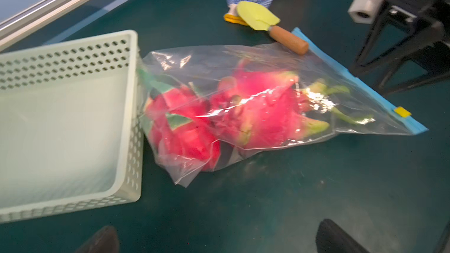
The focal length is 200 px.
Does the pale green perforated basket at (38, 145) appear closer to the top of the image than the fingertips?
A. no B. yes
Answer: B
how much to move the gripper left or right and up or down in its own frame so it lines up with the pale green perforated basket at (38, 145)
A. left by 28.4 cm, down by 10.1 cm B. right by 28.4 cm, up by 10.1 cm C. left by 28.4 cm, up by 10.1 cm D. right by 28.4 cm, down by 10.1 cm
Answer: A
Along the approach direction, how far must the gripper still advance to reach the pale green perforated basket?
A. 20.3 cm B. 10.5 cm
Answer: A
